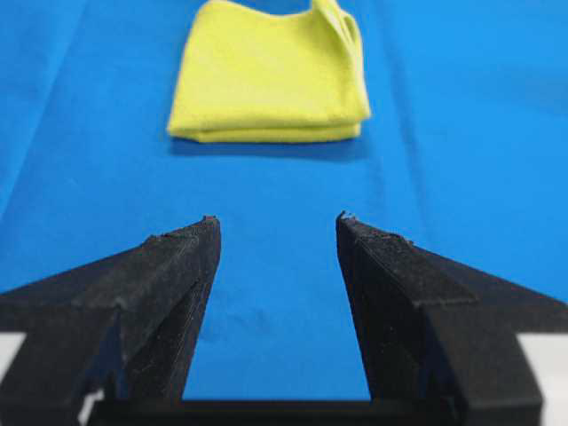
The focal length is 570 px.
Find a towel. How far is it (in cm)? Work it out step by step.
Location: (271, 76)
Edge pixels: (179, 71), (363, 71)
Span in pixels = 363 - 179 = 184 px
True span ≈ 14.4 cm
Distance from the camera = focal length * true span / span in pixels = 570 * 14.4 / 184 = 44.6 cm
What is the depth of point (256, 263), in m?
0.353
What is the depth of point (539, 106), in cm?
44.8
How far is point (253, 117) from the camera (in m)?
0.416
